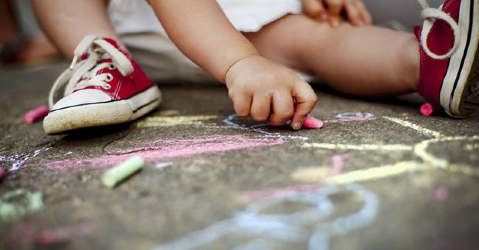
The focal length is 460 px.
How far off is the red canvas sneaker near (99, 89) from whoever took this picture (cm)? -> 46.4
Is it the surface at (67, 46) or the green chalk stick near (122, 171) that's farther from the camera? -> surface at (67, 46)
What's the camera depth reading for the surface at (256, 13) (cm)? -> 56.9
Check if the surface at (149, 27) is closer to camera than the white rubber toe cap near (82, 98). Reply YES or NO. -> NO
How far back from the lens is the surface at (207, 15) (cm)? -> 46.0
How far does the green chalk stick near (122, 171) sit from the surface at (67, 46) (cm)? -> 27.5
